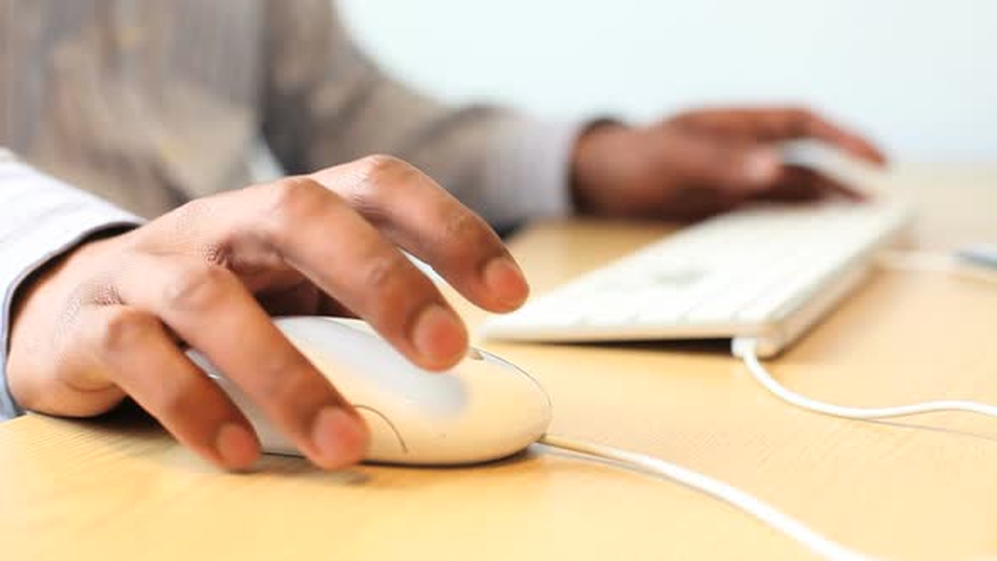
End to end, the white computer mouse at (x=409, y=399) spans about 4.1 in.
The distance between the camera and the white computer mouse at (x=409, y=399) comes out to 19.9 in.
